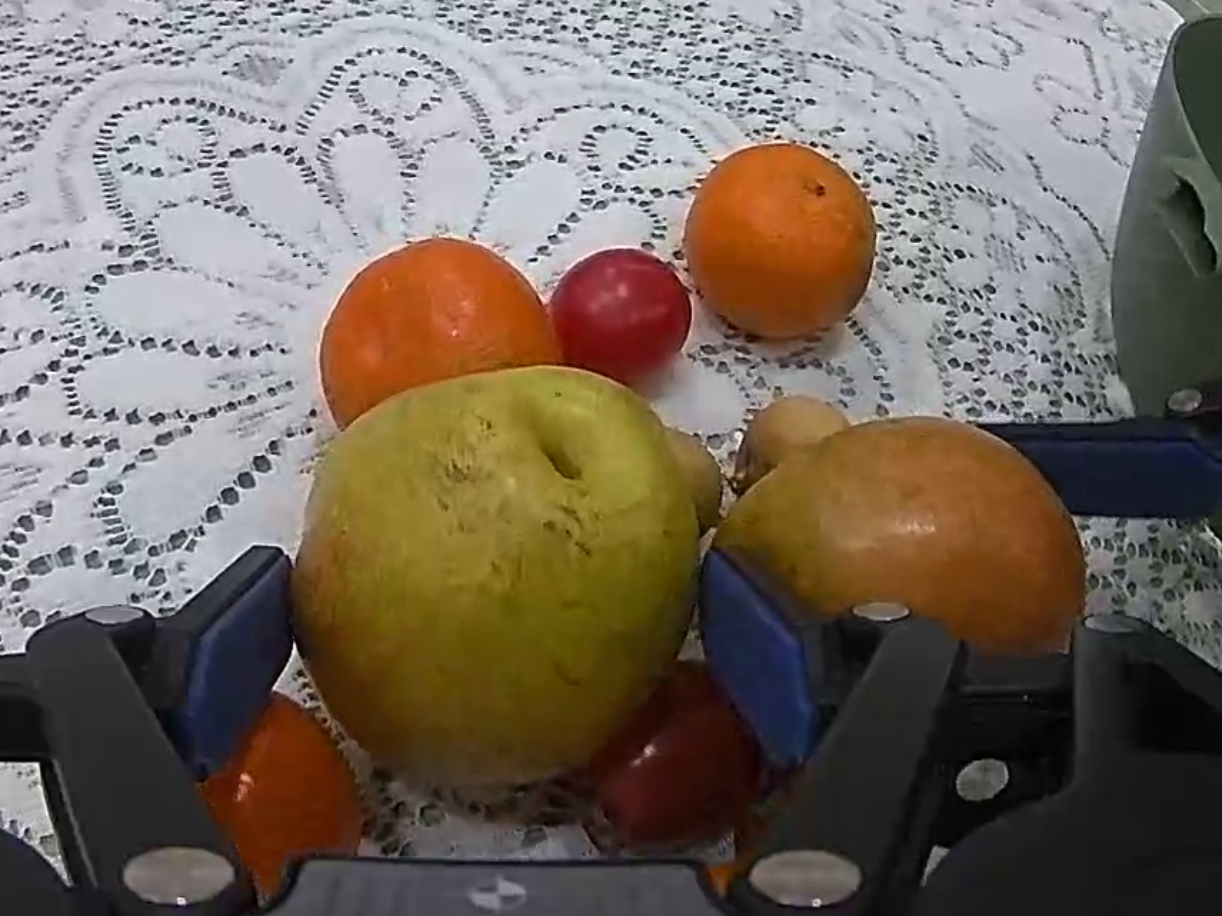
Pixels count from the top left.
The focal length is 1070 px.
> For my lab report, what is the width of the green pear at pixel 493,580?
Around 5 centimetres across.
